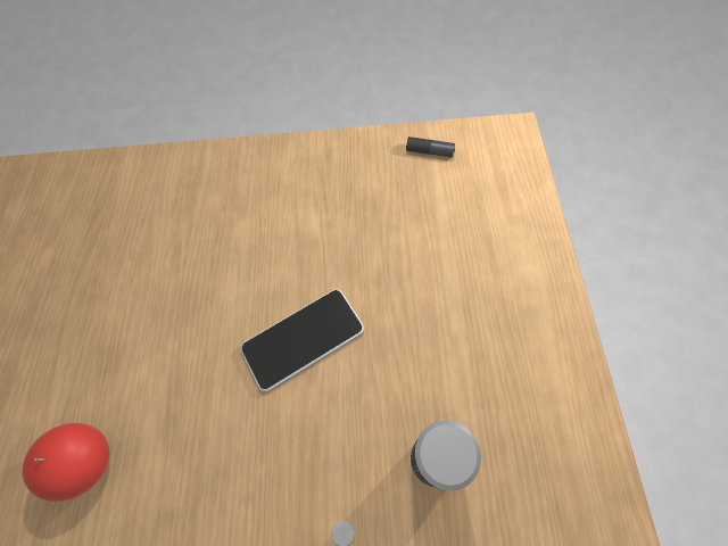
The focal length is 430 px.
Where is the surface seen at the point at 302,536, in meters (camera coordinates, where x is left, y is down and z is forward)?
(0.064, 0.273, 0.442)

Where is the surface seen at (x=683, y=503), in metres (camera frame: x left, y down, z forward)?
(-0.755, 0.545, 1.008)

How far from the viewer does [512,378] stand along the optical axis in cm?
49.5

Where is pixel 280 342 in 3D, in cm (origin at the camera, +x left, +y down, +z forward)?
(10.3, 8.6, 52.4)

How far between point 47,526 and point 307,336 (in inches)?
13.51

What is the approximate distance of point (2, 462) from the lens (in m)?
0.494

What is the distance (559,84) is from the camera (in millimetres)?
1606

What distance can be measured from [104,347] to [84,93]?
5.563 ft

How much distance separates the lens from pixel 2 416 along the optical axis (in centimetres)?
51.7

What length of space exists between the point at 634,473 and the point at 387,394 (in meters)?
0.269

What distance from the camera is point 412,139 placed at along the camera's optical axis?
2.073 feet

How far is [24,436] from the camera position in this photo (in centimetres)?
50.5

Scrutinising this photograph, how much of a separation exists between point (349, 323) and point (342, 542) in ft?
0.760

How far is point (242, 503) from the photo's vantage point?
0.459 meters

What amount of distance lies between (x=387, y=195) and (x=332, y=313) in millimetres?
197

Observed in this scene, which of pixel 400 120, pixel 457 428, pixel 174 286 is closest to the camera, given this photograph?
pixel 457 428

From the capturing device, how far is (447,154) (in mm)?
626

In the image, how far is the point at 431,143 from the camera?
62.6cm

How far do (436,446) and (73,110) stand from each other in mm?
2020

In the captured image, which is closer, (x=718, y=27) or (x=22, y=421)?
(x=22, y=421)

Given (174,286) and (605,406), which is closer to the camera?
(605,406)

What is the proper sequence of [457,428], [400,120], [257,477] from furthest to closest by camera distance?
[400,120] → [257,477] → [457,428]

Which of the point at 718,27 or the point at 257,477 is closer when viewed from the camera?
the point at 257,477
